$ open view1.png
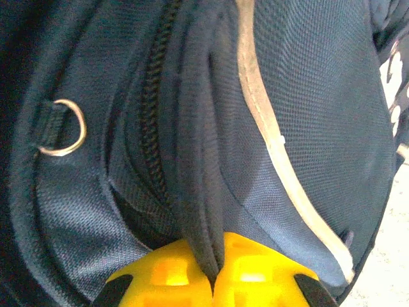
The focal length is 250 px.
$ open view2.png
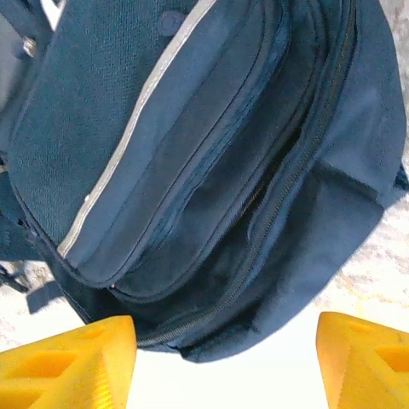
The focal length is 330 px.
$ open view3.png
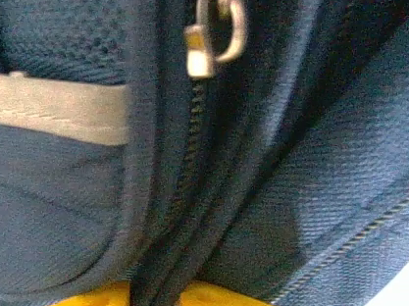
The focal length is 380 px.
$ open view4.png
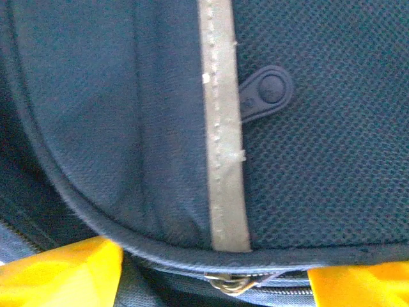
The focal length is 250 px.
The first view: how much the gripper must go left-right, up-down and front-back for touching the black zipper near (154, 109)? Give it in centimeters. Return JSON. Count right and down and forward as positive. {"right_cm": -1.7, "down_cm": -5.2, "forward_cm": 0.2}
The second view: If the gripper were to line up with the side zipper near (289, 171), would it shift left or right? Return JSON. {"value": "right"}
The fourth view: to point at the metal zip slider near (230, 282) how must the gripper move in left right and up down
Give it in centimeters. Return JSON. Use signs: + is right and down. {"right_cm": 0.6, "down_cm": 0.3}
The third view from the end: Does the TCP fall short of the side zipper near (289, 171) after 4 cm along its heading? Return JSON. {"value": true}
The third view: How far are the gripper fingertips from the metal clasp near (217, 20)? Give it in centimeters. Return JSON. {"value_cm": 6.5}
